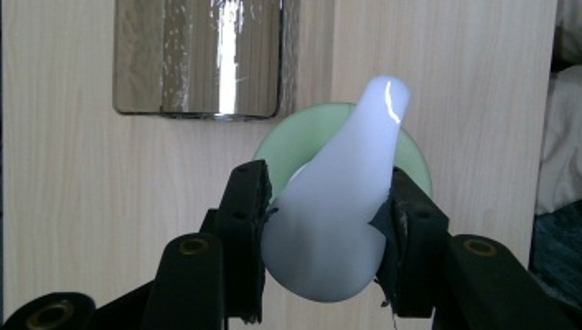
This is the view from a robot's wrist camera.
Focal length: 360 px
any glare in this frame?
Yes, there are bright reflections on the shiny item at the top left and on the whitish object.
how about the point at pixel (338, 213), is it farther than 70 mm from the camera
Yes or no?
yes
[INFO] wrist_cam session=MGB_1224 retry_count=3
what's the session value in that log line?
MGB_1224
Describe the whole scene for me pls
Two black gripper fingers are around a glossy whitish object with a rounded end and a tapered neck, above a round pale green item on a light wood-grain surface. A shiny brownish, see-through-looking item sits at the top left. Some fabric is visible along the right edge.
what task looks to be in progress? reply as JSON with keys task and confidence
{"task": "gripping a glossy whitish object above a round pale green item, either picking it up or placing it", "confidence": "medium"}
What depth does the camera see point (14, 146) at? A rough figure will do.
roughly 441 mm
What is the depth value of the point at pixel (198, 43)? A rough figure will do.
roughly 382 mm
